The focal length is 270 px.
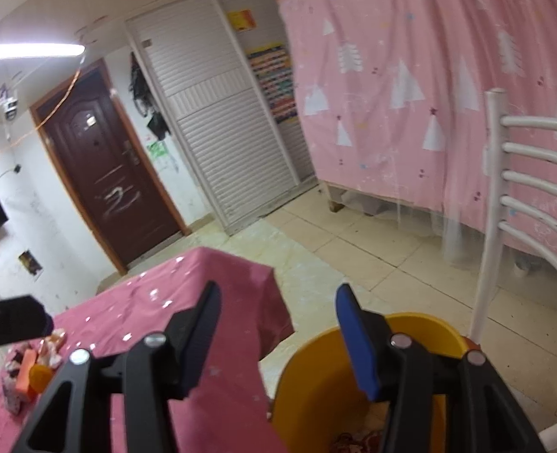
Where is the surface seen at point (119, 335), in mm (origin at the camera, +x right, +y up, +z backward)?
(-191, -131, -259)

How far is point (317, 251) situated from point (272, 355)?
27.77 inches

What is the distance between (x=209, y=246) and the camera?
87.92 inches

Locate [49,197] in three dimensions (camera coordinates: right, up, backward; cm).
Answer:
(-226.8, 28.2, -190.5)

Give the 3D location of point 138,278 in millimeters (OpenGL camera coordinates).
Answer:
(-217, -80, -369)

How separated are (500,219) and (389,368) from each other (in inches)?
13.43

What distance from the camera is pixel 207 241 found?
2.330m

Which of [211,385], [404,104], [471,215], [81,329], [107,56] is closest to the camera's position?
[211,385]

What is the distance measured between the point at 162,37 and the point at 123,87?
73.8cm

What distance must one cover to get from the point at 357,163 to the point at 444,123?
1.938ft

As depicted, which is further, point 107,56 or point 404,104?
point 107,56

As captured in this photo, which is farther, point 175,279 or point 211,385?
point 175,279

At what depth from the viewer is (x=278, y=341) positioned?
0.535 m

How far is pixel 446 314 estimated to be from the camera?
850 mm

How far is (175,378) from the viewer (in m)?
0.064

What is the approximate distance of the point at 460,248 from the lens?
952 mm

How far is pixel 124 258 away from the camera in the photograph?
2476mm

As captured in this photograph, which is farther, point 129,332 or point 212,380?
point 129,332

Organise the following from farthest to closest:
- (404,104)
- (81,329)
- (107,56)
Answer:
1. (107,56)
2. (404,104)
3. (81,329)

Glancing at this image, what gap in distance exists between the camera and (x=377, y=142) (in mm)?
1192

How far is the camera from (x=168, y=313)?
0.876 feet

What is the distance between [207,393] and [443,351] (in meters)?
0.253

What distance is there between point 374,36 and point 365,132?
49.4 cm
